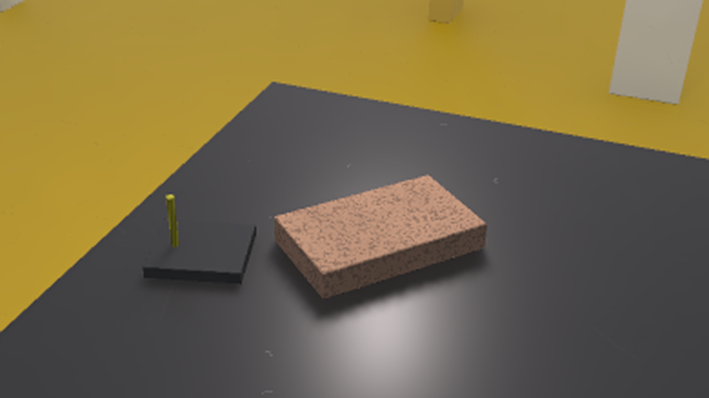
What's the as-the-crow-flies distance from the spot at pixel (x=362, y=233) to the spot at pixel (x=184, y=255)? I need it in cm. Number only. 12
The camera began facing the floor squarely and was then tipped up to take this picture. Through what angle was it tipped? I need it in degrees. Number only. 58
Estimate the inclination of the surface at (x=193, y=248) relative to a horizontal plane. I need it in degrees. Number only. 0
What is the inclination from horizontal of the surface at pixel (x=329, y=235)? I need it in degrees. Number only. 0
